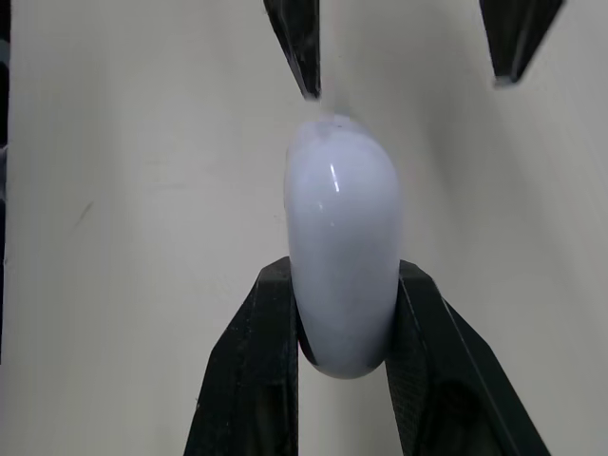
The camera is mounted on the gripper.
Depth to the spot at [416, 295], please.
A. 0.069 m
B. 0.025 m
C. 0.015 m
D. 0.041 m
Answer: A.
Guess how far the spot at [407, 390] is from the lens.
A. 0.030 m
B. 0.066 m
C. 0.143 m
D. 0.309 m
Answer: B.
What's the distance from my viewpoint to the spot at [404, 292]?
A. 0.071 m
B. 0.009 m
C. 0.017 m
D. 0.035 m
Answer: A.
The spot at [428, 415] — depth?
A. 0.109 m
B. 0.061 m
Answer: B.
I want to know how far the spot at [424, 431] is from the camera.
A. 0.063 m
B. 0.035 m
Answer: A.
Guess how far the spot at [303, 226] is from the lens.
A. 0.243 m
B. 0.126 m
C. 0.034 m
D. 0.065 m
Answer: D.
